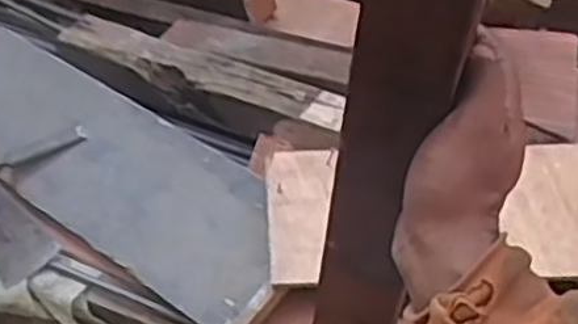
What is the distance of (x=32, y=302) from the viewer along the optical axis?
805mm

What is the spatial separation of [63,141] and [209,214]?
0.194 meters

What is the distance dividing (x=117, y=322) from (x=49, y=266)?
88mm

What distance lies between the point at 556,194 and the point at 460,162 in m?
0.423

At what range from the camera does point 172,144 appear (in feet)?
2.870

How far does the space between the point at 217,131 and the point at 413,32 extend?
561mm

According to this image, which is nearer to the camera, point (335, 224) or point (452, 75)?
point (452, 75)

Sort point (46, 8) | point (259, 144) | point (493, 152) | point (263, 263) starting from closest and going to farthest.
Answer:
point (493, 152) < point (263, 263) < point (259, 144) < point (46, 8)

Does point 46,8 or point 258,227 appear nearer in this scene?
point 258,227

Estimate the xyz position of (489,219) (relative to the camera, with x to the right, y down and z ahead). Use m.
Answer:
(0.097, 0.028, 0.415)

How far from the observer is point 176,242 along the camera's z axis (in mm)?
805

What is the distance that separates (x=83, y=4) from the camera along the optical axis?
114.8cm

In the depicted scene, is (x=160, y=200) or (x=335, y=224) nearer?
(x=335, y=224)

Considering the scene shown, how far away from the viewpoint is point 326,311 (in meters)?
0.556

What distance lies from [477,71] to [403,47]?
0.159 feet

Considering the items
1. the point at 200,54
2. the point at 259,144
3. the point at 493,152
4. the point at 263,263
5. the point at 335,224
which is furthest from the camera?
the point at 200,54

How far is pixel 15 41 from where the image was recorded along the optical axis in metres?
0.990

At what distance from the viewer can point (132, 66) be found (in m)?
0.952

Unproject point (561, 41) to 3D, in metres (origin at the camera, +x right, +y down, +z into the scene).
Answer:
(0.327, -0.144, 1.047)

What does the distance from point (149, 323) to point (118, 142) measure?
20.4 centimetres

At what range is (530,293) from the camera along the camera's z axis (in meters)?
0.397

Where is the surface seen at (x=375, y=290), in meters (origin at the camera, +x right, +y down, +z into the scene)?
(0.054, 0.080, 0.529)

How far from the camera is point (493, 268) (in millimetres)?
399
